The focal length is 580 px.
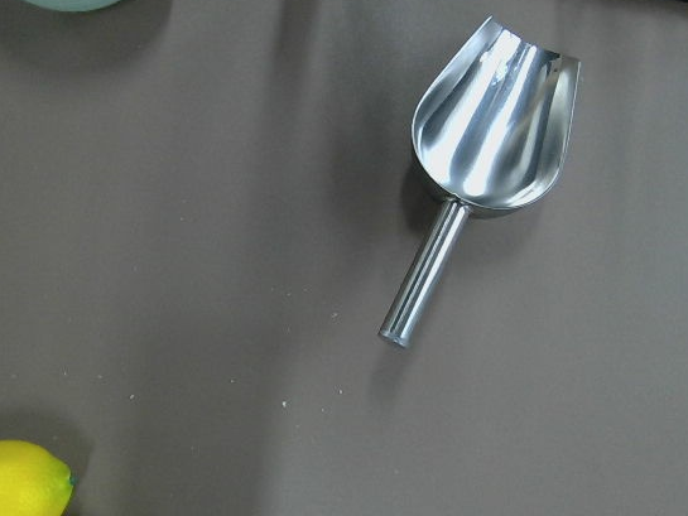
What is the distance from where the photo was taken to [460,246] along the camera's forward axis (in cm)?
39.1

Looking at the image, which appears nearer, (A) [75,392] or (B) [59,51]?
(A) [75,392]

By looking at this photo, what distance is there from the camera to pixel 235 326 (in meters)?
0.380

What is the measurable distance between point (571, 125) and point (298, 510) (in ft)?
0.978

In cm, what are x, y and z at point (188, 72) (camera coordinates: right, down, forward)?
(-10.7, -12.8, 40.4)

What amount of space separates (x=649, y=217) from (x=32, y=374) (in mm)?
420

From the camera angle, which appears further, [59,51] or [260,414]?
[59,51]

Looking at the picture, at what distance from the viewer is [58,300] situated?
380 mm

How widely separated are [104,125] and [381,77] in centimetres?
19.3

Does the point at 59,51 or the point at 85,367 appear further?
the point at 59,51

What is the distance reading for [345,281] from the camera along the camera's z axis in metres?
0.386

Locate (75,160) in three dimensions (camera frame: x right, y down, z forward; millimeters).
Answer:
(-181, -65, 393)

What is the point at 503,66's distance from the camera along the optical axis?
39.2 cm

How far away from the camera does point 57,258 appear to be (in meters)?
0.384

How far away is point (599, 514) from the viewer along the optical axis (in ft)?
1.209

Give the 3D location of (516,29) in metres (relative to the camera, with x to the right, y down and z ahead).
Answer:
(0.122, -0.162, 0.414)

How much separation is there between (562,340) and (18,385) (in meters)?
0.353

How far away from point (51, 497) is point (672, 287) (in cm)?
40.5

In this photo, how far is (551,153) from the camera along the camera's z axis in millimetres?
367

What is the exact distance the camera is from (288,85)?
40.4 centimetres

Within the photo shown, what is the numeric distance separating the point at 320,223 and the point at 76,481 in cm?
22.4
